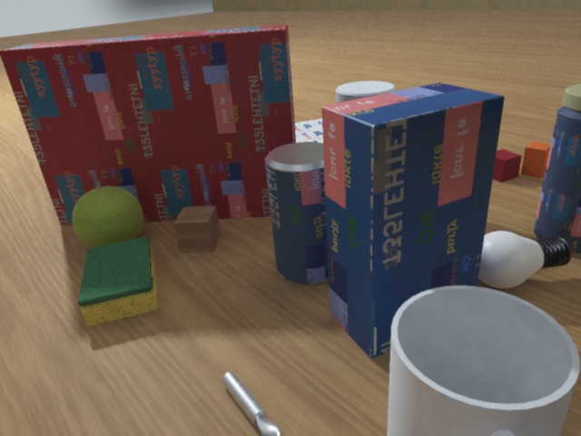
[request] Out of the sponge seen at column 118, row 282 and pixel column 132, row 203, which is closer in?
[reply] sponge seen at column 118, row 282
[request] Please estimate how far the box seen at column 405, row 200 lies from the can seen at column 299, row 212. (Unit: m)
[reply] 0.118
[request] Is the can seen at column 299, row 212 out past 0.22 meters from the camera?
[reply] yes
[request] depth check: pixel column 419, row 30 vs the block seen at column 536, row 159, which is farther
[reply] pixel column 419, row 30
